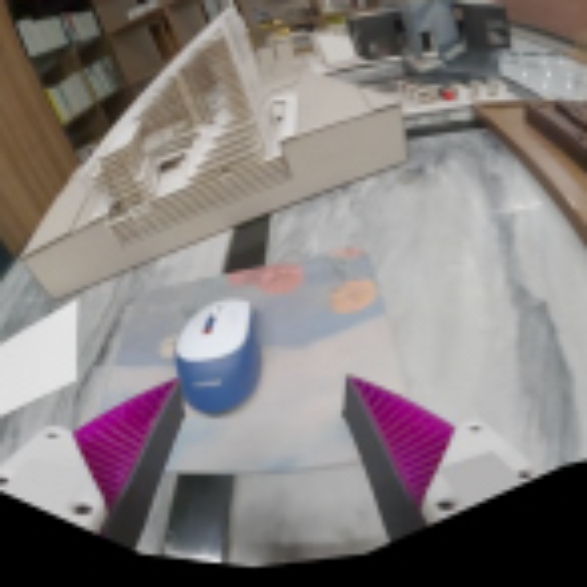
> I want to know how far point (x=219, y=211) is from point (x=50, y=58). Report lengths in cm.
245.4 cm
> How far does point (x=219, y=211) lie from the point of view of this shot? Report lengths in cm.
40.9 cm
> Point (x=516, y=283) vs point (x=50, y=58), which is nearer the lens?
Point (x=516, y=283)
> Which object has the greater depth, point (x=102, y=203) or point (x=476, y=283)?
Point (x=102, y=203)
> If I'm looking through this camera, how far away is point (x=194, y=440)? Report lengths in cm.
23.8 cm
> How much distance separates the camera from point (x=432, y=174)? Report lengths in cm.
40.6 cm
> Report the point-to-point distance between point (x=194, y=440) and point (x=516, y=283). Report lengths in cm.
28.9 cm
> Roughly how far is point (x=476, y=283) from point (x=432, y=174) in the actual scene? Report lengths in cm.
19.3 cm
